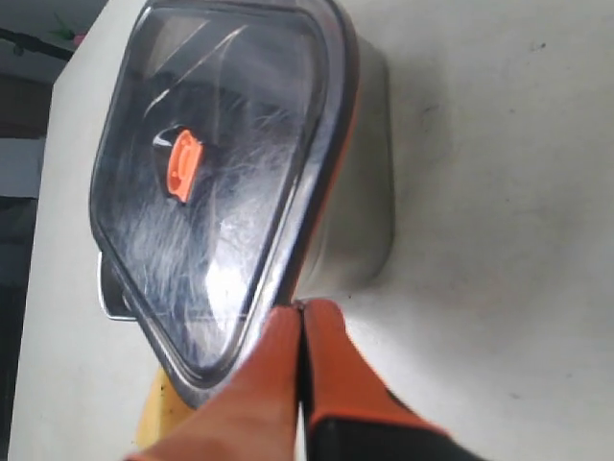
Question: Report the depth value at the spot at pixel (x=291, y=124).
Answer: The camera is 15.1 cm from the spot at pixel (x=291, y=124).

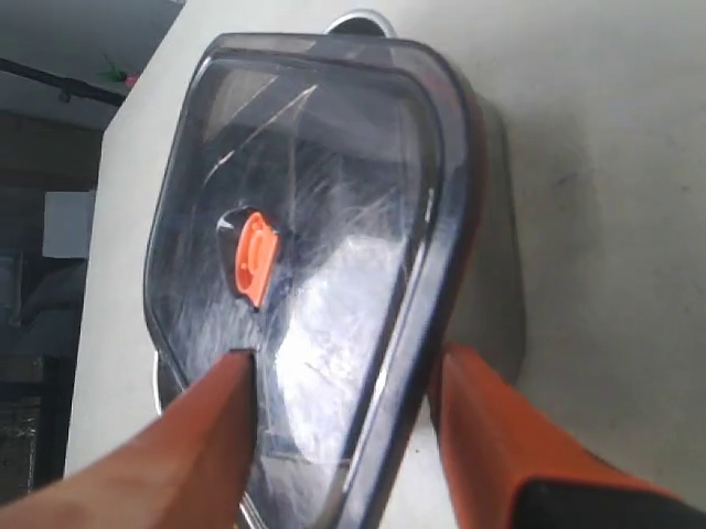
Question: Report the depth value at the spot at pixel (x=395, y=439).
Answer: The camera is 12.0 cm from the spot at pixel (x=395, y=439).

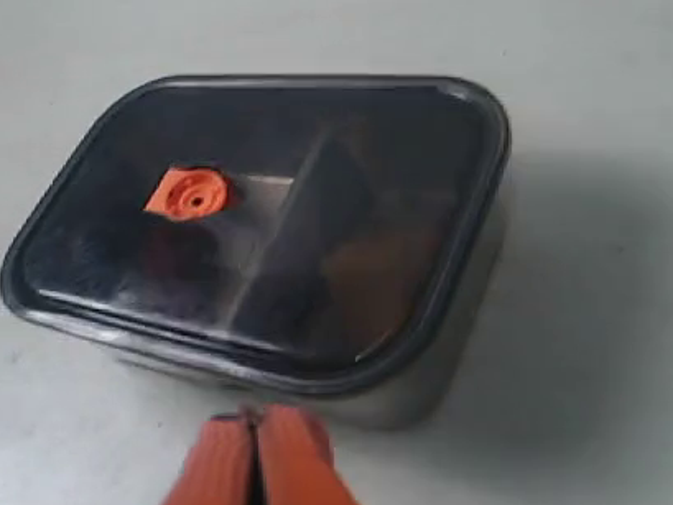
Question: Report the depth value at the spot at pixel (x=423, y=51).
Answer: The camera is 47.5 cm from the spot at pixel (x=423, y=51).

